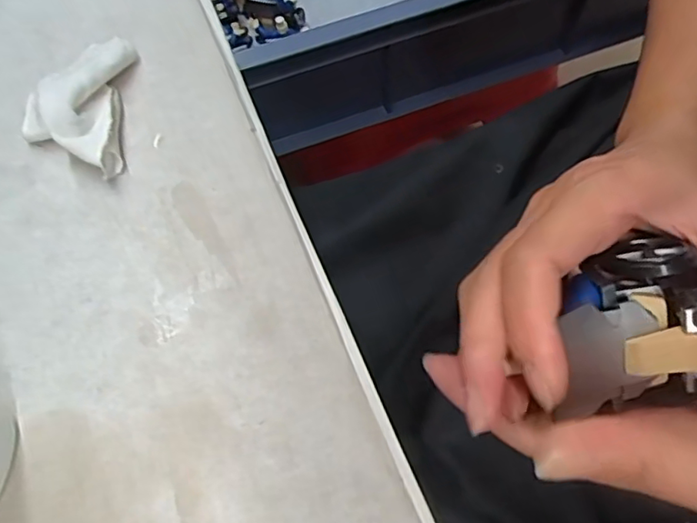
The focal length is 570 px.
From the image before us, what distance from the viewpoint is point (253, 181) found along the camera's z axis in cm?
20.8

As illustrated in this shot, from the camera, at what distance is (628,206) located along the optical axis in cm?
17.1

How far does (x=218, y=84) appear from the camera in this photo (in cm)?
22.5

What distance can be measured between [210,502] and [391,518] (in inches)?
2.05

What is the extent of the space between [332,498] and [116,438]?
0.07 meters

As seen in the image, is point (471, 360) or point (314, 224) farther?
point (314, 224)

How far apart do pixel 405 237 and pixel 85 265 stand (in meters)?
0.17

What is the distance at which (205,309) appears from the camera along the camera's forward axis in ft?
0.62

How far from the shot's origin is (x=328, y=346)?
0.18m

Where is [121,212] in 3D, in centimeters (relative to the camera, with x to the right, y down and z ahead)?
(-8.2, -1.8, 20.6)

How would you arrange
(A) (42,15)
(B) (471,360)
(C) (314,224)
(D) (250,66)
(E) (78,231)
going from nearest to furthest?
(B) (471,360)
(E) (78,231)
(A) (42,15)
(C) (314,224)
(D) (250,66)

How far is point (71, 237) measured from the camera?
203 millimetres

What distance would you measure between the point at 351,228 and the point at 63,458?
0.18 meters

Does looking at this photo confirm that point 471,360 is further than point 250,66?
No

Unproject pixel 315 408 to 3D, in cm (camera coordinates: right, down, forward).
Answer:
(-1.0, 4.5, 17.4)

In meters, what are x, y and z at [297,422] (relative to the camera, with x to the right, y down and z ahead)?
(-0.015, 0.049, 0.172)

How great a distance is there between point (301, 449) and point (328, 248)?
0.511 ft

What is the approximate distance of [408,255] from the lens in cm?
31.0

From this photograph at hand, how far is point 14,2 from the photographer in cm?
25.6

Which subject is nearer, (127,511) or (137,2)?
(127,511)

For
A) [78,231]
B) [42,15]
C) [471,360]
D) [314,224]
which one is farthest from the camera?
[314,224]

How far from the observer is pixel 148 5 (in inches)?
9.89

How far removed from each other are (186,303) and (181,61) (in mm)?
105
